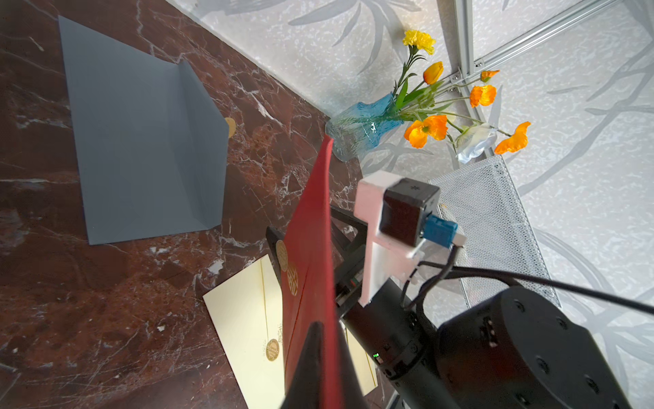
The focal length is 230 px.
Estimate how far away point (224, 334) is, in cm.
27.1
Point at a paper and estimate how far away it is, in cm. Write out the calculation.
Position in the image: (151, 128)
Endpoints: (140, 51), (165, 234)
Apparent size = sqrt((165 - 140)^2 + (234 - 51)^2) = 185 px
True size: about 21.9 cm
Distance = focal length * true size / apparent size = 230 * 21.9 / 185 = 27.2 cm
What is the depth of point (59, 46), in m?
0.222
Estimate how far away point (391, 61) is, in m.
0.622
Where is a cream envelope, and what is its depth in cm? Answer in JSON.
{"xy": [244, 303], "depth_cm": 30.2}
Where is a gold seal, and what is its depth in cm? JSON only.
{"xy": [273, 345], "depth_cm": 32.0}
